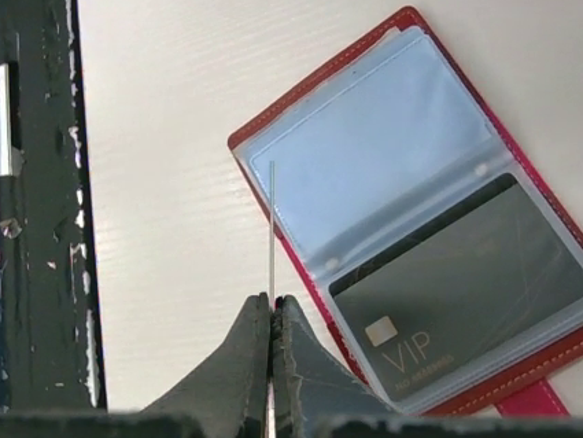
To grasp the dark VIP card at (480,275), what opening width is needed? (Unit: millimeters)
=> 54
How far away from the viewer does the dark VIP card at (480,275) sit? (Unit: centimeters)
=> 22.6
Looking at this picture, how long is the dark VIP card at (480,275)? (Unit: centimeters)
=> 8.5
